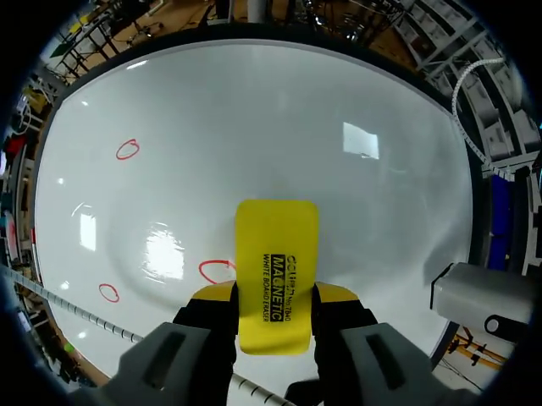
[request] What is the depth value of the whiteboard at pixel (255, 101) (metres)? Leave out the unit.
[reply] 0.140
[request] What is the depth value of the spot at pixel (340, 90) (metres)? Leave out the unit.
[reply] 0.147
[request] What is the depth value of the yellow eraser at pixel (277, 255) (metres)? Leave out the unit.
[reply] 0.092
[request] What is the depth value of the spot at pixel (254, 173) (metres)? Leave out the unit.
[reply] 0.137
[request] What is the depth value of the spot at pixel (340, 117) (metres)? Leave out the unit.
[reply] 0.145
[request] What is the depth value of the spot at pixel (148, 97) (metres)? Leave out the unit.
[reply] 0.132
